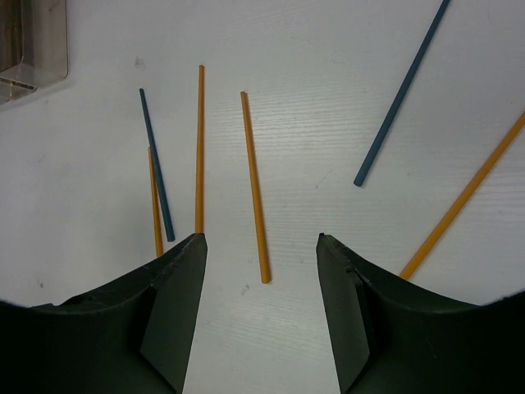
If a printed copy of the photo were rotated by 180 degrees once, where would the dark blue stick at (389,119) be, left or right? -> left
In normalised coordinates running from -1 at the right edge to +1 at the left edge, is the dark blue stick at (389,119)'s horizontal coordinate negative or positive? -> negative
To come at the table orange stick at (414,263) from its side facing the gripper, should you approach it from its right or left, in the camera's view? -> left
